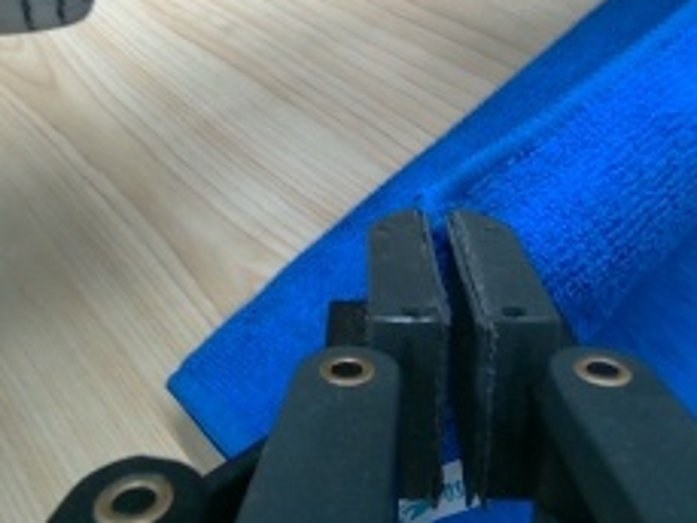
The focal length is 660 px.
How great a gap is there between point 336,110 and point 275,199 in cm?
4.4

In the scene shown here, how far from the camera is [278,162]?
22.4 cm

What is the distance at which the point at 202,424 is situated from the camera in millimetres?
166

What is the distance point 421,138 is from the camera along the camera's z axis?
0.723ft

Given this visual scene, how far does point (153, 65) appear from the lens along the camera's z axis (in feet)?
0.89

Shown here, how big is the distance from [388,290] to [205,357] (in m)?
0.10

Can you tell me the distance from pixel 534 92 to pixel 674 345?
10.0 centimetres

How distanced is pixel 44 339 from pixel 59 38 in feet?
0.54

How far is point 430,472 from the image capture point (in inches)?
3.10

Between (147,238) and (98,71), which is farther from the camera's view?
(98,71)

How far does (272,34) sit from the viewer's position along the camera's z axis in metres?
0.27

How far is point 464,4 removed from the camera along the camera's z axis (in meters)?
0.26

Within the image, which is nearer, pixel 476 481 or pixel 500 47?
pixel 476 481

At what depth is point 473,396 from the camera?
80 mm

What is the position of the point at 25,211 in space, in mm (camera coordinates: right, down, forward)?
(-110, -17, 229)

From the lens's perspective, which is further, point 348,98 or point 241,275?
point 348,98

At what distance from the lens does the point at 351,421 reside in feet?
0.21

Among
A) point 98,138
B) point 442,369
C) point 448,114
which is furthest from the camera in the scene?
point 98,138

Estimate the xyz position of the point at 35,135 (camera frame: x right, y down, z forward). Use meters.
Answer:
(-0.119, -0.048, 0.254)

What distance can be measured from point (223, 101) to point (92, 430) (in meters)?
0.13

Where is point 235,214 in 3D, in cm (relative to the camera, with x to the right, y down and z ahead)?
(-3.6, -1.5, 21.3)

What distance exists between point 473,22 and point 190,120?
0.381 feet

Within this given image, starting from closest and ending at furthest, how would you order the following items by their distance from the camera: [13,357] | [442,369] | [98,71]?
[442,369], [13,357], [98,71]
